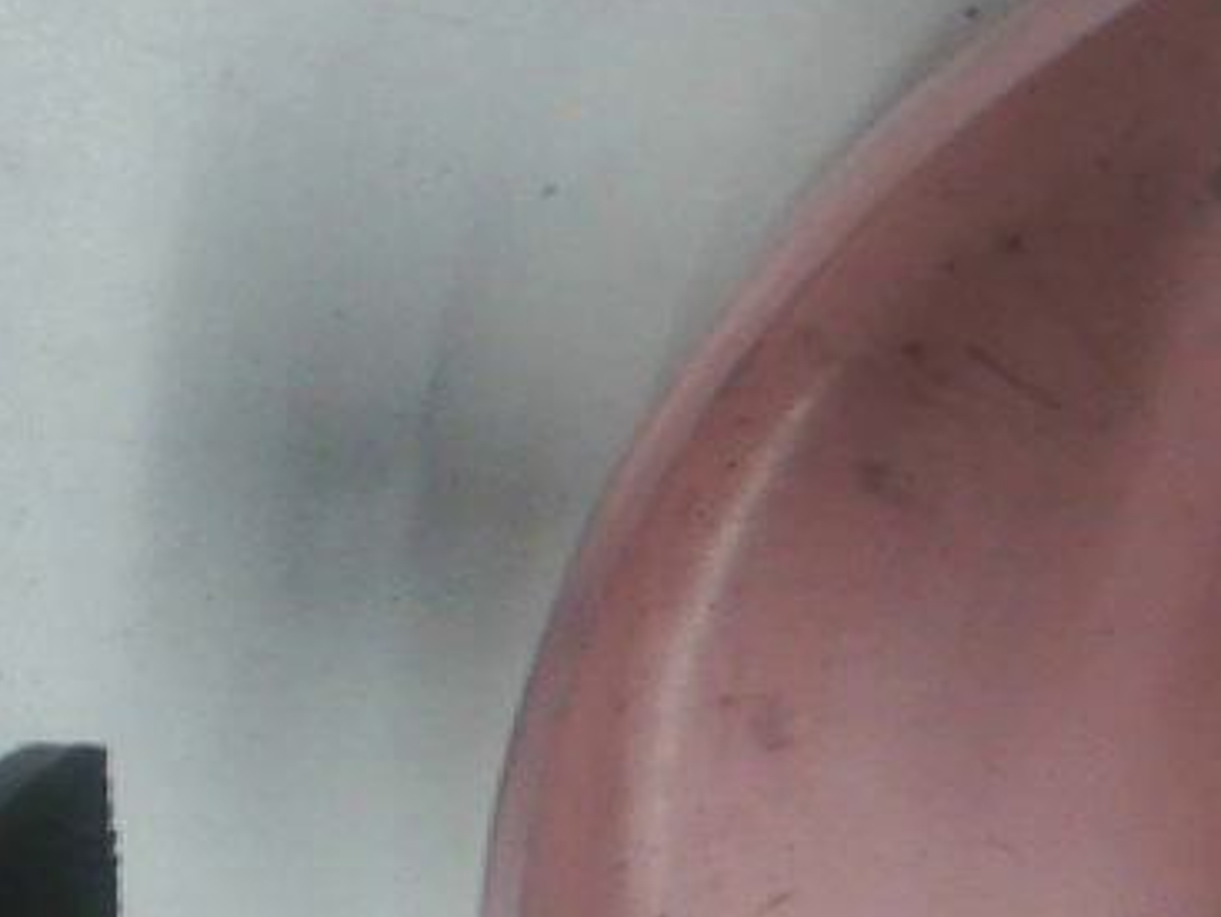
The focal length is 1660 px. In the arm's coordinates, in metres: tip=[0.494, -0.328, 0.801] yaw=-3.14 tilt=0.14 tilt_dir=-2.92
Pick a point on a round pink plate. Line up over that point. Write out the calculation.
Round pink plate: pixel (1009, 698)
Spot straight below the gripper: (695, 682)
Gap right in the picture ≈ 0.029 m
Gap up in the picture ≈ -0.003 m
Picture right, in the arm's axes = (cos(yaw), sin(yaw)) = (cos(-3.14), sin(-3.14)) = (-1.000, -0.002)
Picture up, in the arm's axes = (-sin(yaw), cos(yaw)) = (0.002, -1.000)
Move = gap right × picture right + gap up × picture up = 0.029 × (-1.000, -0.002) + (-0.003) × (0.002, -1.000) = (-0.029, 0.003) m
Goal = tip + move = (0.494, -0.328) + (-0.029, 0.003) = (0.465, -0.325) m
Length of the move = √((-0.029)² + 0.003²) = 0.029 m
Already lined up (within 0.02 m)? 0.029 ≥ 0.02, so no
